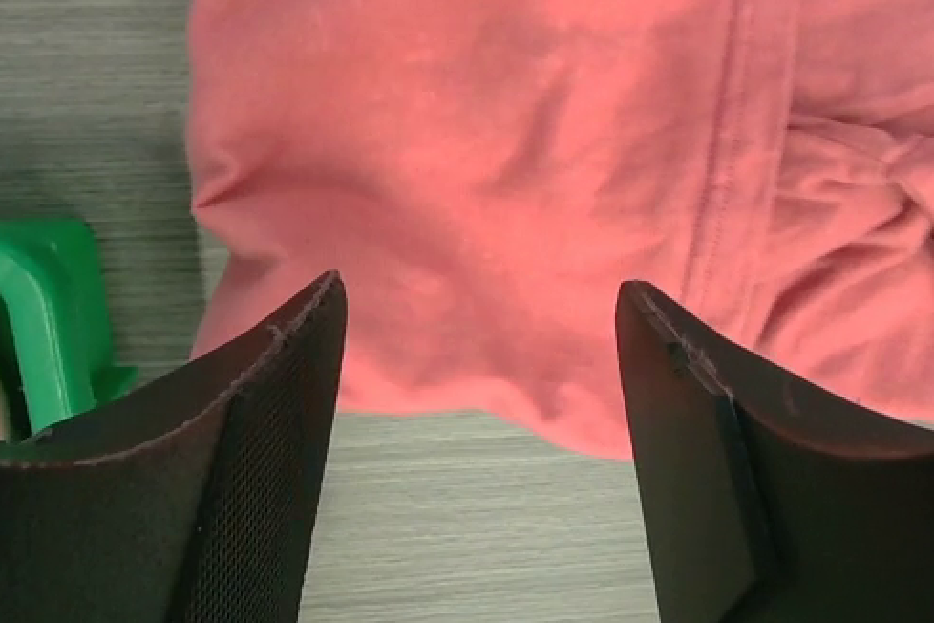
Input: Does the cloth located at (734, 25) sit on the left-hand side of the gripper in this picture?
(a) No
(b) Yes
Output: (a)
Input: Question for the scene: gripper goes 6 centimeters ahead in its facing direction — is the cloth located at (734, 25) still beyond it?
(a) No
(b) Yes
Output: (b)
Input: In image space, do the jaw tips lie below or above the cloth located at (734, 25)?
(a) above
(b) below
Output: (b)
